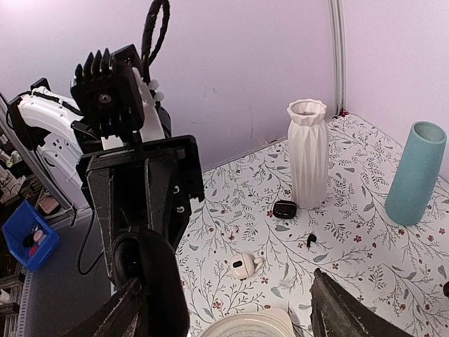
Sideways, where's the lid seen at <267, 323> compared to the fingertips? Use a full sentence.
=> The lateral move that lines the hand up with the lid seen at <267, 323> is 7 cm to the right.
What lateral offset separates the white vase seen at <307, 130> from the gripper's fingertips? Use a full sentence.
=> For the fingers to line up with the white vase seen at <307, 130>, the hand should shift 14 cm to the right.
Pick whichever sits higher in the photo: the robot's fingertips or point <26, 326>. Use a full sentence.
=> The robot's fingertips are higher in the photo.
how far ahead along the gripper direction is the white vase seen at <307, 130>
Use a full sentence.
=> Along the tool axis, the white vase seen at <307, 130> sits beyond the tool tip by 32 cm.
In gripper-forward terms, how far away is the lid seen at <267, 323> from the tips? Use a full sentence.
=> Along the gripper's pointing direction, the lid seen at <267, 323> lies ahead of the fingertips by 14 cm.
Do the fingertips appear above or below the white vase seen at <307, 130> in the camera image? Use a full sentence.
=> The fingertips appear below the white vase seen at <307, 130> in the camera image.
